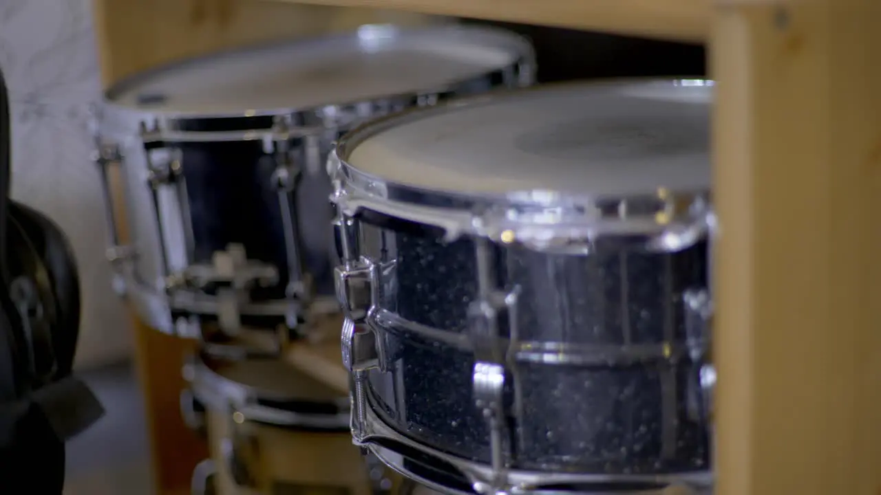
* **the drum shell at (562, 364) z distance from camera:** 90 cm.
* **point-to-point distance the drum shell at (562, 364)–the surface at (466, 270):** 8 cm.
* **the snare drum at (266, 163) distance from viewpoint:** 119 cm.
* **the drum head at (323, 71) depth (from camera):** 138 cm.
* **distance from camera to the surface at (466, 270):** 91 cm.
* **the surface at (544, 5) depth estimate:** 91 cm.
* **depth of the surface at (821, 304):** 85 cm.
